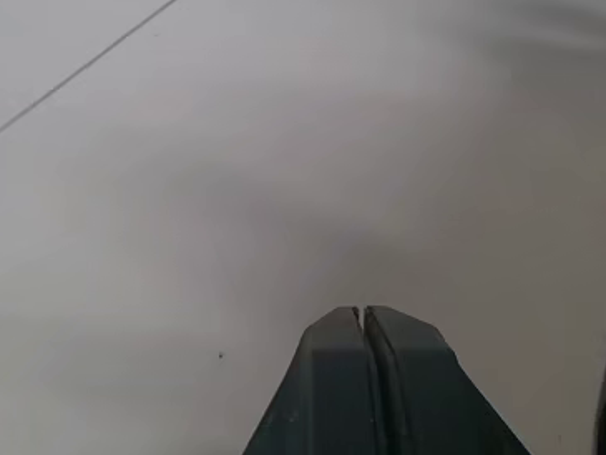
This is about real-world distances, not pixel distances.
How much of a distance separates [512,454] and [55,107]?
7.45 inches

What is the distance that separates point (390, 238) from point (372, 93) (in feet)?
0.186

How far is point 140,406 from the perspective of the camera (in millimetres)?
140

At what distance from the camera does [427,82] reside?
206 mm

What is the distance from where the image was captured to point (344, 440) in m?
0.063

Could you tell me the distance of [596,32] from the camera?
0.703 feet

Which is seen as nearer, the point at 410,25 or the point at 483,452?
the point at 483,452

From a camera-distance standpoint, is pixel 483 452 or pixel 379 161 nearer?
pixel 483 452

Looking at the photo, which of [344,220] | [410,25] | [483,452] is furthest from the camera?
[410,25]

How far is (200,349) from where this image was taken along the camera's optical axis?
5.87 inches

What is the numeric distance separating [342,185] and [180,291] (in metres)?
0.054

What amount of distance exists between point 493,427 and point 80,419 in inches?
4.01

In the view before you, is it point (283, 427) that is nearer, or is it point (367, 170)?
point (283, 427)

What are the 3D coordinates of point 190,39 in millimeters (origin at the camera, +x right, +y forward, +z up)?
(-39, 232, 65)

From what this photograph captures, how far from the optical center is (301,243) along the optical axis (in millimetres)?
170

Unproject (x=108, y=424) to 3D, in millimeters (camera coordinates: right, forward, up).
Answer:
(-42, 137, -42)

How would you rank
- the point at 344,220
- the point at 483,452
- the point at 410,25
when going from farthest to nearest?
the point at 410,25 > the point at 344,220 > the point at 483,452

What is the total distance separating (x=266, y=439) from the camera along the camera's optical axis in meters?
0.067

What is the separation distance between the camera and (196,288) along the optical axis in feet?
0.529

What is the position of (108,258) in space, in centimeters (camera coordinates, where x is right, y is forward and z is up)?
(-5.0, 16.9, -0.8)

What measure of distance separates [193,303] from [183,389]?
0.024 metres

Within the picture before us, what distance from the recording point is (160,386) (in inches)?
5.63
